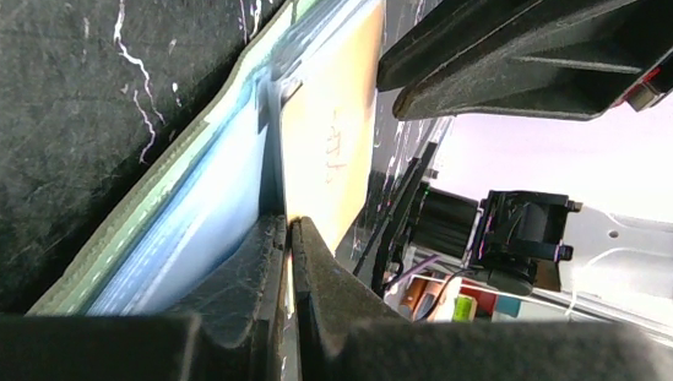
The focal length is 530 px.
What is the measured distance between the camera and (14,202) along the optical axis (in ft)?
0.209

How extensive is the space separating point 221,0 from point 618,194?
0.774 metres

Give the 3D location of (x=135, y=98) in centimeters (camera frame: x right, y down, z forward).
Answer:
(-3.2, -1.4, 8.1)

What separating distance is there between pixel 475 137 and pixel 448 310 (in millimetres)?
306

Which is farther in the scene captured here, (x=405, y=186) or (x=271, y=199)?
(x=405, y=186)

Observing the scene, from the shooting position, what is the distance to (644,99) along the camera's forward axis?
0.192m

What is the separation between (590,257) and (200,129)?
0.432m

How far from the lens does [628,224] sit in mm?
457

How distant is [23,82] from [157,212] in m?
0.033

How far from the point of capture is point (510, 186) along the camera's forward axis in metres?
0.808

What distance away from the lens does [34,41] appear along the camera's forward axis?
59 millimetres

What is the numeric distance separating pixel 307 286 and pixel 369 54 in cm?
8.8

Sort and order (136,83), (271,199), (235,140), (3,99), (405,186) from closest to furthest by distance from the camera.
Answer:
1. (3,99)
2. (136,83)
3. (235,140)
4. (271,199)
5. (405,186)

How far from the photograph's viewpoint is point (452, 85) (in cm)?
15.9

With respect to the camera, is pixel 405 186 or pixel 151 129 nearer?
pixel 151 129

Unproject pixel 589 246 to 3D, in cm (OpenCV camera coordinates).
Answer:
(20.8, 4.6, 45.7)

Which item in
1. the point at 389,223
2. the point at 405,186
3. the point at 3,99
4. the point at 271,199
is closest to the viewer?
the point at 3,99

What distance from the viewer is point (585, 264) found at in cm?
45.3

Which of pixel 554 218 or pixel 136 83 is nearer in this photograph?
pixel 136 83

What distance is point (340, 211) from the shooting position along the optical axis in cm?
18.1

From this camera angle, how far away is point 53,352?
3.2cm

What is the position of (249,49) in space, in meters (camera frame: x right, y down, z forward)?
(-0.018, -0.030, 0.109)

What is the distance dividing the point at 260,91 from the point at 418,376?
0.289 ft
